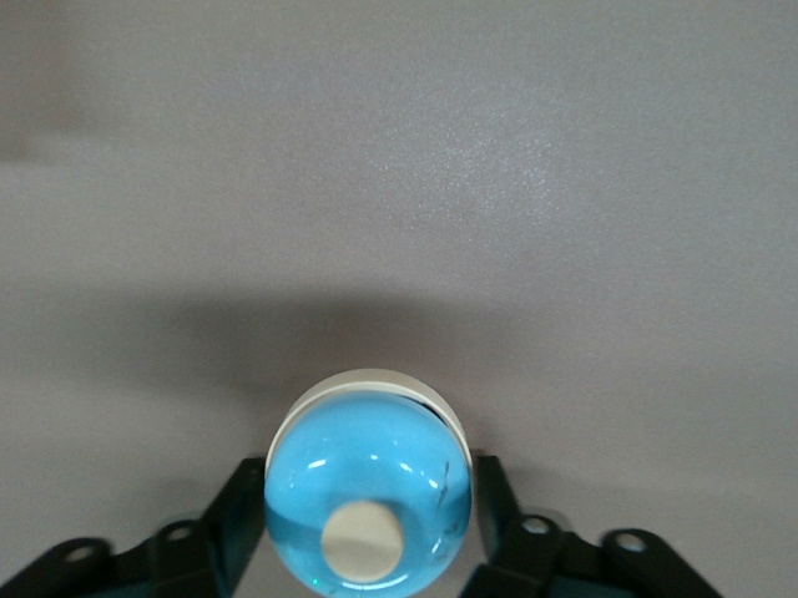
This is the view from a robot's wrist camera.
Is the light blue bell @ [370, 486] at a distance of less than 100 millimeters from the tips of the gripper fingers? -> yes
